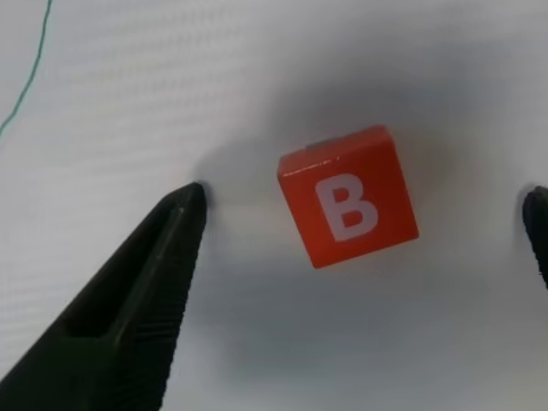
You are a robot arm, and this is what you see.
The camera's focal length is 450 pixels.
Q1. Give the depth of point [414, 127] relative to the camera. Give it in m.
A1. 0.118 m.

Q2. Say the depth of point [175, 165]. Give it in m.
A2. 0.127 m.

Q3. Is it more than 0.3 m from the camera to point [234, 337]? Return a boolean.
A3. False

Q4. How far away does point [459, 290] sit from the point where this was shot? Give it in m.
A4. 0.137 m.

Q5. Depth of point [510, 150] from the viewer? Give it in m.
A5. 0.119 m.

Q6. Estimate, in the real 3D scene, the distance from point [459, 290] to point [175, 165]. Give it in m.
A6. 0.096 m.

